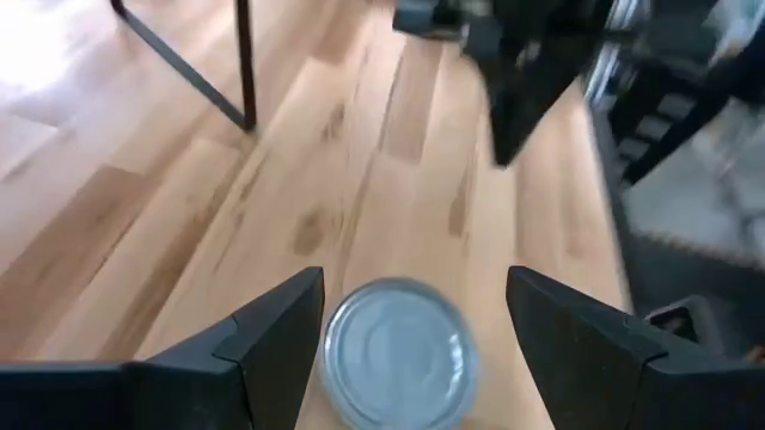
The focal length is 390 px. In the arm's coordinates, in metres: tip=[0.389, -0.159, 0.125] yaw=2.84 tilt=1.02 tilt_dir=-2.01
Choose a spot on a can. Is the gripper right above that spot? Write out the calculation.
Can: at (401, 351)
Where the gripper would land: (358, 384)
Gap right in the picture ≈ 0.022 m
Gap up in the picture ≈ 0.017 m
Picture right, in the arm's axes = (cos(yaw), sin(yaw)) = (cos(2.84), sin(2.84)) = (-0.955, 0.297)
Picture up, in the arm's axes = (-sin(yaw), cos(yaw)) = (-0.297, -0.955)
Move = gap right · picture right + gap up · picture up = 0.022 · (-0.955, 0.297) + 0.017 · (-0.297, -0.955) = (-0.026, -0.010) m
New position = tip + move = (0.389, -0.159) + (-0.026, -0.010) = (0.363, -0.169) m
Distance to move = √((-0.026)² + (-0.010)²) = 0.028 m
Lined up (within 0.02 m)? 0.028 ≥ 0.02, so no
